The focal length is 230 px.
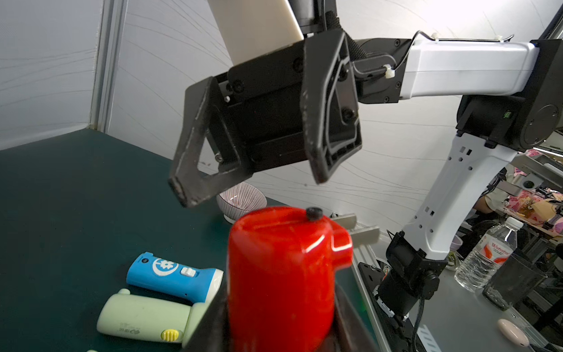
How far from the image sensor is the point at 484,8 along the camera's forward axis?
55.5 cm

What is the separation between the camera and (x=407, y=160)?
71.1 centimetres

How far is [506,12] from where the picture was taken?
0.563 meters

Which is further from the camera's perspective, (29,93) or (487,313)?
(487,313)

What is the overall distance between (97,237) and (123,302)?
14.7 cm

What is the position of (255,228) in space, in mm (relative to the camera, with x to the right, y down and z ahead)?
(-8, 16, 74)

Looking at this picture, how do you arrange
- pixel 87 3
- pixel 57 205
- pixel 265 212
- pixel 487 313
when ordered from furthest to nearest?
pixel 487 313, pixel 87 3, pixel 57 205, pixel 265 212

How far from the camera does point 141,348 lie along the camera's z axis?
27.2cm

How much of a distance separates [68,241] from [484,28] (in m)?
0.985

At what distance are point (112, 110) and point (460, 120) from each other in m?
0.816

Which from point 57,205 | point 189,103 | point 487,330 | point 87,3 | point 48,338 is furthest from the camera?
point 487,330

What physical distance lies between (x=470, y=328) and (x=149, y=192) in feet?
2.673

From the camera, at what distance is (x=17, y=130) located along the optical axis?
1.580ft

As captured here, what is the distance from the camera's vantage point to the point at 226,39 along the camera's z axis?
150 millimetres

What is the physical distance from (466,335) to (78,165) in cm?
94.3

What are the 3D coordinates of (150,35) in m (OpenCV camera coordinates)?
(-0.351, -0.353, 0.593)

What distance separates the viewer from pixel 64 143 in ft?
1.766

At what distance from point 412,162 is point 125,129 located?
88.0cm

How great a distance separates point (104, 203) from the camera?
42.5 centimetres

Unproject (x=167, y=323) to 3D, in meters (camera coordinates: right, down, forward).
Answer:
(-0.134, 0.161, 0.271)

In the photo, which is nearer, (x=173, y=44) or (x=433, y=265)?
(x=433, y=265)

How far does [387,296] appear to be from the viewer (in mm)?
464
